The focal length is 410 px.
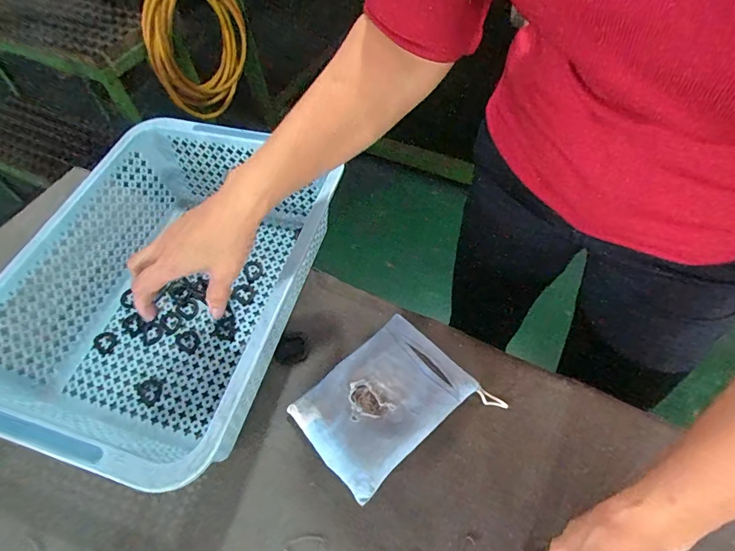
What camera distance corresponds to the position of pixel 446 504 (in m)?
0.391

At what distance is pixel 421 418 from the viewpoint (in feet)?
1.327

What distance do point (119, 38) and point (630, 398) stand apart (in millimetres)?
1496

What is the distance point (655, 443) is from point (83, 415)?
22.75 inches

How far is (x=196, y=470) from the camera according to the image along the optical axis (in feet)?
0.988

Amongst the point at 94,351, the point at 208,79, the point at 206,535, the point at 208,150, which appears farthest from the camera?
the point at 208,79

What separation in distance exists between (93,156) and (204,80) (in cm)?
46.0

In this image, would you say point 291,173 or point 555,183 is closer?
point 291,173

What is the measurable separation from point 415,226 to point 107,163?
16.46 inches

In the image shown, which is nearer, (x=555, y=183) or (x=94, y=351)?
(x=555, y=183)

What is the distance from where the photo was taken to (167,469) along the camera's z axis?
302 mm

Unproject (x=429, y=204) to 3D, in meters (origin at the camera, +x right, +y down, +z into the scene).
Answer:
(0.092, -0.106, 0.622)

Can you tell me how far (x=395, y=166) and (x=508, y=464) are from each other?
15.62 inches

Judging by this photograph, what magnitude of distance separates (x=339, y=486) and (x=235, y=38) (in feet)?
5.111

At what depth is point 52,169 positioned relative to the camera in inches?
43.23

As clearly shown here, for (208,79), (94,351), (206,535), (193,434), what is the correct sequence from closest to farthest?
(206,535), (193,434), (94,351), (208,79)

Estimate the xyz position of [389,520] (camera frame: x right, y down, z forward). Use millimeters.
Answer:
(20, 229, 386)

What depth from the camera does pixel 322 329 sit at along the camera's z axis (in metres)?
0.492

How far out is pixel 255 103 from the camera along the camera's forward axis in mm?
1653

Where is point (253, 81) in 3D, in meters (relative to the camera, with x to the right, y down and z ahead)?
(-0.453, -0.768, 1.620)

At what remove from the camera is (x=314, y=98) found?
1.119 ft

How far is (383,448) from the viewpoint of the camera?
0.390 metres

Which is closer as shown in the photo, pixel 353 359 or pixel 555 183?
pixel 555 183
